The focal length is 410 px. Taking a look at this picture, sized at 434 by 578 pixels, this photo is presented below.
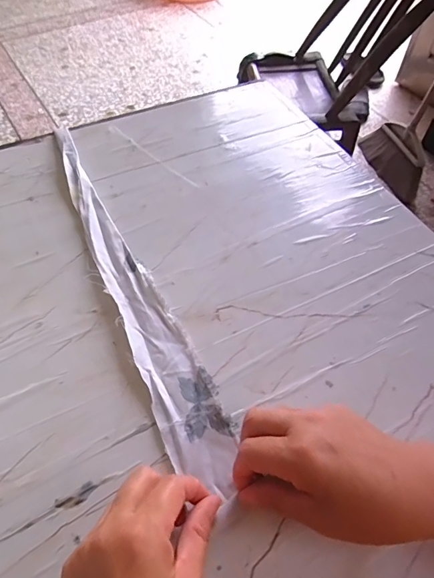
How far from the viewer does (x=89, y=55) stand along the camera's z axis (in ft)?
6.273

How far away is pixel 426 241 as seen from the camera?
0.433 m

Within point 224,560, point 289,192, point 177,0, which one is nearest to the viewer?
point 224,560

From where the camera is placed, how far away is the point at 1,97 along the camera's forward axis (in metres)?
1.696

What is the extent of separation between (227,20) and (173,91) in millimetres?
680

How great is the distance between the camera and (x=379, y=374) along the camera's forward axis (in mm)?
349

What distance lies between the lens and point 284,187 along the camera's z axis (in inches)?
18.91

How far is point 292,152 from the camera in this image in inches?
20.47

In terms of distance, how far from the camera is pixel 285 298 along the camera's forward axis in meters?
0.389

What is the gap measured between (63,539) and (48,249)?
0.263m

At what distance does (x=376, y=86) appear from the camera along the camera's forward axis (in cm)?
168.3

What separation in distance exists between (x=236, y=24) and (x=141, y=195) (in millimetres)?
2027

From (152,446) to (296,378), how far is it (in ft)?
0.427

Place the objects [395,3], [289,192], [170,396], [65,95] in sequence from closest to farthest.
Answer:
[170,396] < [289,192] < [395,3] < [65,95]

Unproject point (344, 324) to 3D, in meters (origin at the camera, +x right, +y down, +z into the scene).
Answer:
(0.119, 0.033, 0.377)

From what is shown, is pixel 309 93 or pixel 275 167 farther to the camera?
pixel 309 93

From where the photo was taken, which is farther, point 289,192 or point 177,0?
point 177,0

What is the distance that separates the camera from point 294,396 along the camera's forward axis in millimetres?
336

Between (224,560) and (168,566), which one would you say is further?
(224,560)

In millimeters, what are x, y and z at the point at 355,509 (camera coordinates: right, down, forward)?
(81, 128, 236)

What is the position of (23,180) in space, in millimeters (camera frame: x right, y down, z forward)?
(-224, -126, 471)

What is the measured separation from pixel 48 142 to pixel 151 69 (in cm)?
157.7

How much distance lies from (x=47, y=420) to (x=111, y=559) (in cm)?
13.3
